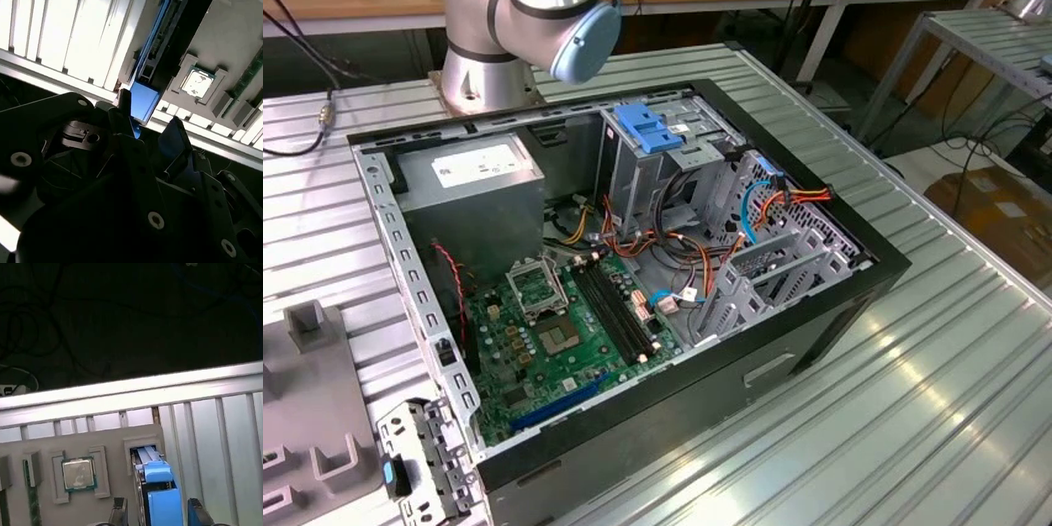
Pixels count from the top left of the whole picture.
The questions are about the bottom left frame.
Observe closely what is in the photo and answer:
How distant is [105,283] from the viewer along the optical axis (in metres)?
1.173

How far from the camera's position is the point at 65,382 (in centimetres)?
115.4

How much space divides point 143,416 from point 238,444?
124 millimetres

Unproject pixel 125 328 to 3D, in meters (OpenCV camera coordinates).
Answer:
(-0.025, -0.281, 1.166)

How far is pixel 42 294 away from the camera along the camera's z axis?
46.22 inches

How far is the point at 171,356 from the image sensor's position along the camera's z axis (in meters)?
1.162

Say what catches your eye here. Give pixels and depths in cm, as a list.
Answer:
- processor chip [78,474]: 30.4 cm
- disk [160,501]: 16.5 cm
- grey fixture plate [109,443]: 31.8 cm

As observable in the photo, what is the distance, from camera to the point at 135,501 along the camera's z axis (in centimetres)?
30.9

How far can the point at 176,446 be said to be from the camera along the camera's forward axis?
1.071ft

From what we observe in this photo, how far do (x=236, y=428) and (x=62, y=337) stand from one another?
981 mm

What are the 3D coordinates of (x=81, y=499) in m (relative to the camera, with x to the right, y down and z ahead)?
(-0.059, 0.124, 0.314)

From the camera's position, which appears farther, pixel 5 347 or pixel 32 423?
pixel 5 347

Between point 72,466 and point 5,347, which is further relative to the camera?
point 5,347

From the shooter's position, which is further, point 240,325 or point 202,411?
point 240,325

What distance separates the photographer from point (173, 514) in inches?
6.50

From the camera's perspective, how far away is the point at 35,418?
0.326 meters

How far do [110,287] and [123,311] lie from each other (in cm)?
11.6

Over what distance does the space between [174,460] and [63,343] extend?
953 millimetres
